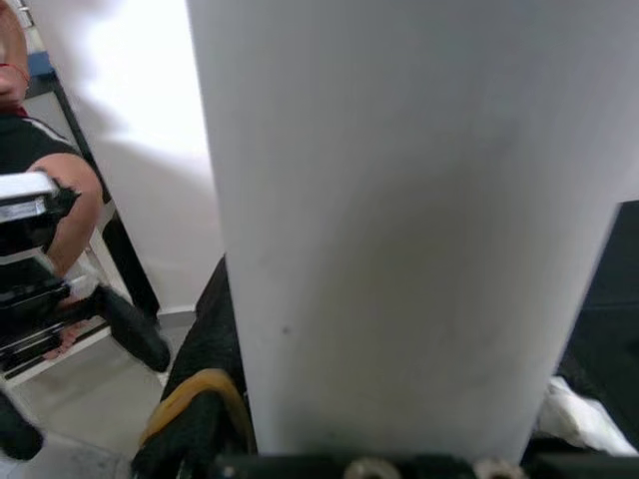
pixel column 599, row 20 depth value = 41 mm.
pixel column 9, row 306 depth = 199 mm.
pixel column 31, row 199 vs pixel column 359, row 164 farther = Pixel column 31, row 199.
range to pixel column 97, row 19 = 843 mm.
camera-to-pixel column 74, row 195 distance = 208 mm.
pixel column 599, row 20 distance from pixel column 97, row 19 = 1040 mm.
